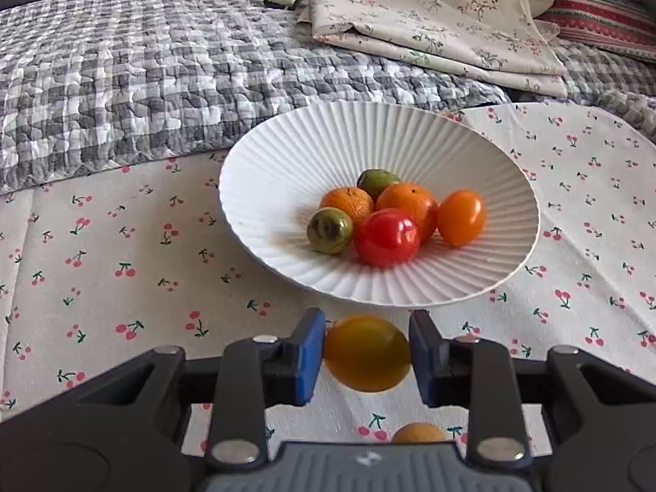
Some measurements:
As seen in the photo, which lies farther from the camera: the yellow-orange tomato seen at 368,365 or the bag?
the bag

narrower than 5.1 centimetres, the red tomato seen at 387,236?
yes

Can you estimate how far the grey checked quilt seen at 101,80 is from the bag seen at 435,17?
41.7 centimetres

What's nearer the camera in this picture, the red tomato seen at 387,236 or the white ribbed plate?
the red tomato

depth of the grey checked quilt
33.7 centimetres

